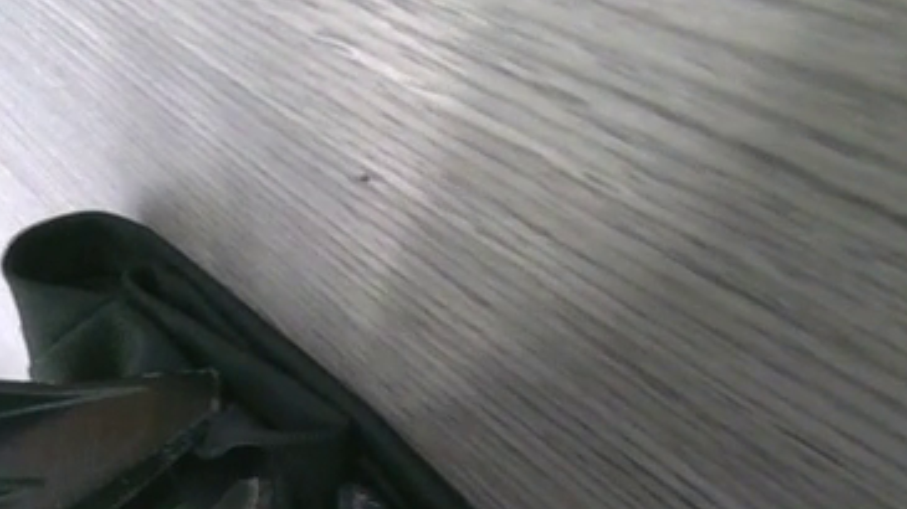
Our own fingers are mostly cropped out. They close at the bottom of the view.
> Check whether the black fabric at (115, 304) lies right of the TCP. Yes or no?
no
